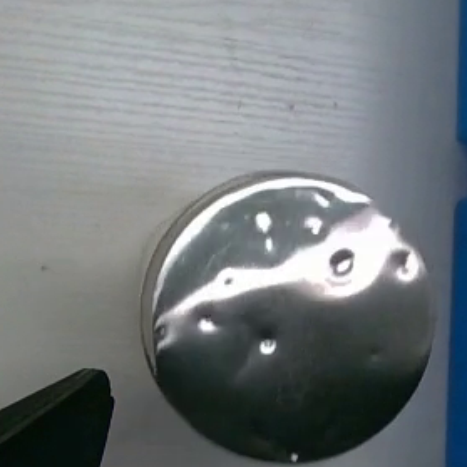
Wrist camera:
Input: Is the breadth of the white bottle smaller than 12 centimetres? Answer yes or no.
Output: Yes
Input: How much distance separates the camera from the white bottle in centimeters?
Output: 12.7 centimetres
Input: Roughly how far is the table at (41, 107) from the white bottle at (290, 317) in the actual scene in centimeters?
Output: 17.2 centimetres
